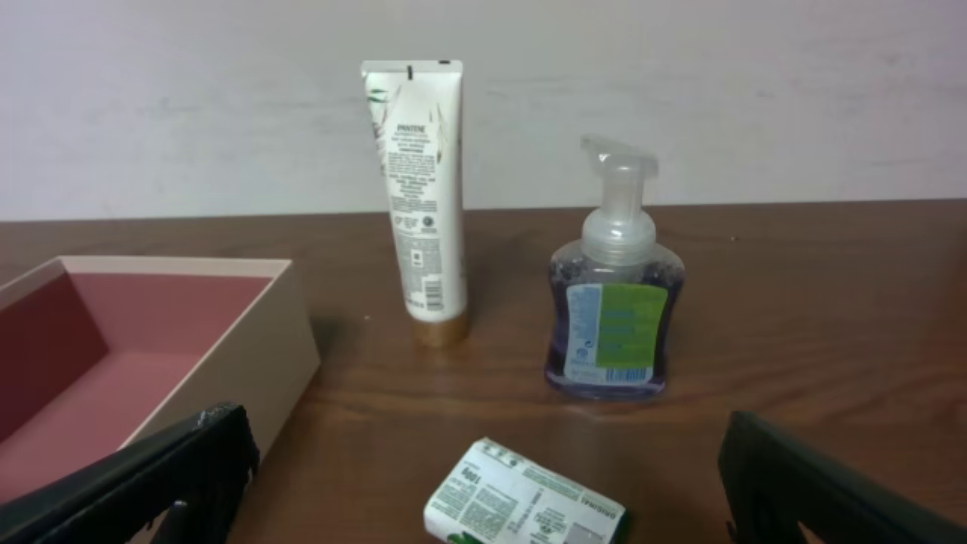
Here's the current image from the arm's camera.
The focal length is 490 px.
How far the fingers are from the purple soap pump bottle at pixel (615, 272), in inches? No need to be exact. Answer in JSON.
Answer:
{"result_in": 8}
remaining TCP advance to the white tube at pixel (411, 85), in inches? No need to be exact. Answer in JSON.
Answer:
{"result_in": 10}
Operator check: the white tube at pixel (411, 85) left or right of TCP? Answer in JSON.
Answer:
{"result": "left"}
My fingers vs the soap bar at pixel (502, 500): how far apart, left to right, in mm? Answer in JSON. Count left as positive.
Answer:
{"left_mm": -11}
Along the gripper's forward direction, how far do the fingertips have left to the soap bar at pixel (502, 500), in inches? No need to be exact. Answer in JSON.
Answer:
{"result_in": 4}
